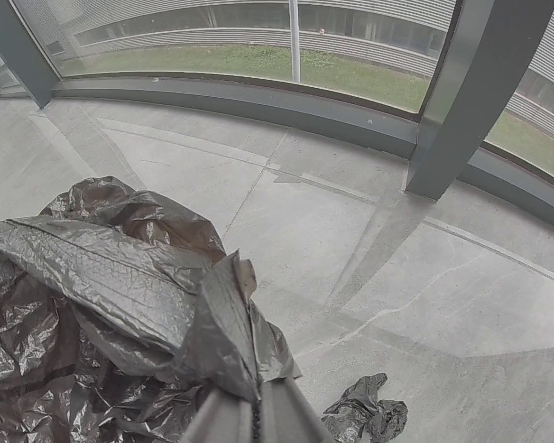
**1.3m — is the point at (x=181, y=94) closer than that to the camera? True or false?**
true

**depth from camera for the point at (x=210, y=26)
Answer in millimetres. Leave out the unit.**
442

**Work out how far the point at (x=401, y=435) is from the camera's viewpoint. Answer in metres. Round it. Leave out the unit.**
0.23

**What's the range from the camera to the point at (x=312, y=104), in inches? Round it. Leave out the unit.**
18

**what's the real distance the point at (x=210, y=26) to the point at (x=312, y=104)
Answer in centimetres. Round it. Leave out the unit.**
29

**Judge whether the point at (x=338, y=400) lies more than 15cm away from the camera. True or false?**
true

